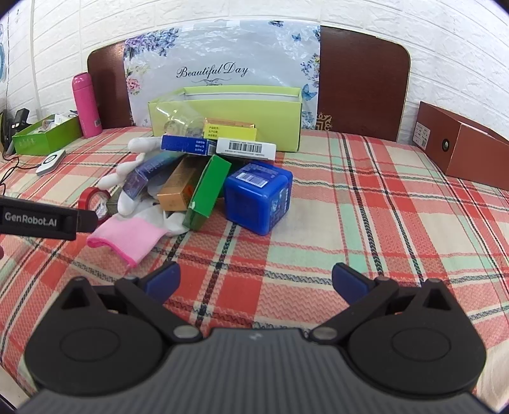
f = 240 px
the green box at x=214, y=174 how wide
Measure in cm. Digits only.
2.1
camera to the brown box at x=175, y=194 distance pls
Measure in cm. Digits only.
23.3
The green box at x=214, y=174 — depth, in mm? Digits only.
212
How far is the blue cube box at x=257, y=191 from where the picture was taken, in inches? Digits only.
8.5
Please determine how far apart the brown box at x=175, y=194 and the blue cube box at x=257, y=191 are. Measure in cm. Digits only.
8.4
